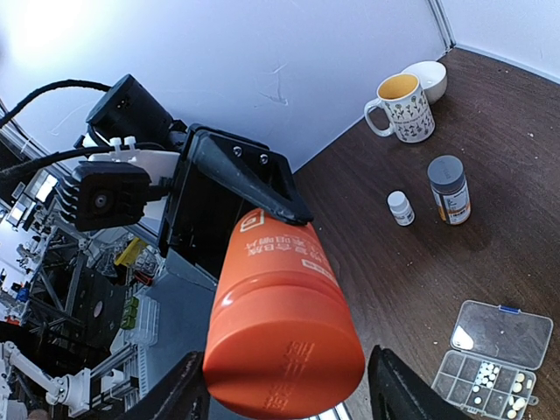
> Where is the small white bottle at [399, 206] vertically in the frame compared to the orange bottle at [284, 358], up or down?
Up.
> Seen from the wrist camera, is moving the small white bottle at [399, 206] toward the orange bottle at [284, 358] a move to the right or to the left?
Left.
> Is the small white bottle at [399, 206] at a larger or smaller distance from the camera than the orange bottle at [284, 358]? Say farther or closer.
Farther.
